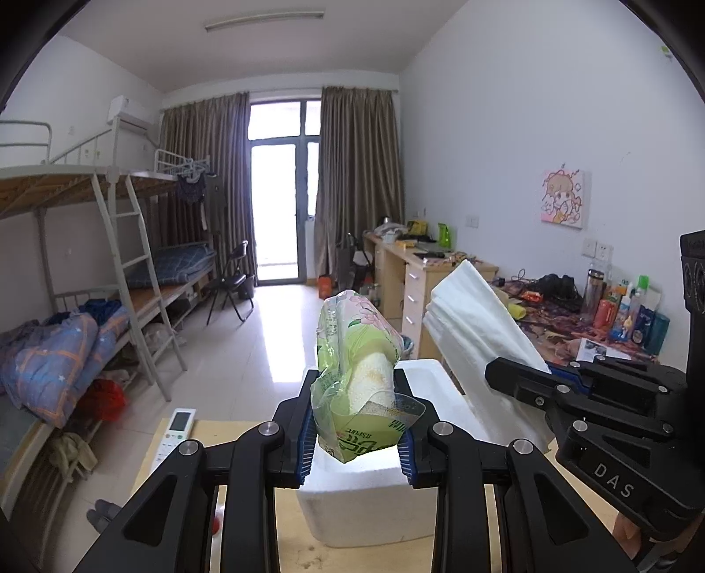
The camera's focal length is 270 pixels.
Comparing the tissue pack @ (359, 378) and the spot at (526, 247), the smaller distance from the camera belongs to the tissue pack @ (359, 378).
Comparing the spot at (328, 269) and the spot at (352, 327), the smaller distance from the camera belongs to the spot at (352, 327).
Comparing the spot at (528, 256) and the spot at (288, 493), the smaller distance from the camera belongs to the spot at (288, 493).
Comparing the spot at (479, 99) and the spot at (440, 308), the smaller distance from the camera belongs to the spot at (440, 308).
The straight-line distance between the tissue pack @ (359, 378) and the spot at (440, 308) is 8.3 centimetres.
